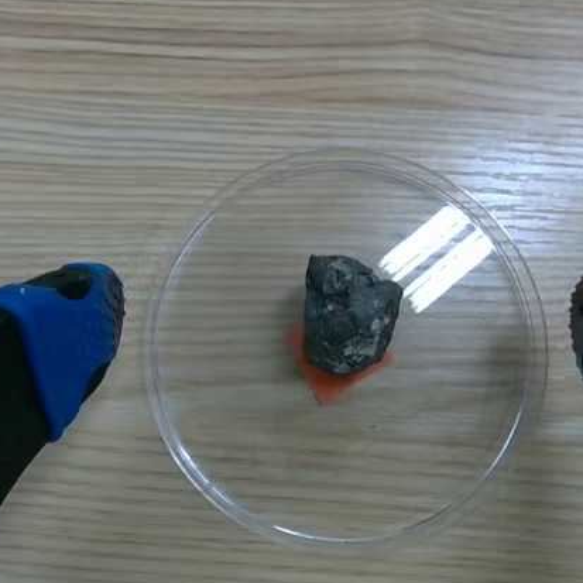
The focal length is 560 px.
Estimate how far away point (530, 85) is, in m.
0.155
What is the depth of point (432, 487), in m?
0.132
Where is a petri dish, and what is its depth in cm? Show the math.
Pixel: (383, 466)
Edge pixels: (248, 527), (437, 176)
Size in the image = √((437 − 248)² + (527 − 176)²) = 399 px
True size ≈ 10.1 cm
Distance from the camera = focal length × true size / size in the image = 560 × 10.1 / 399 = 14.2 cm
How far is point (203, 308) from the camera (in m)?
0.142
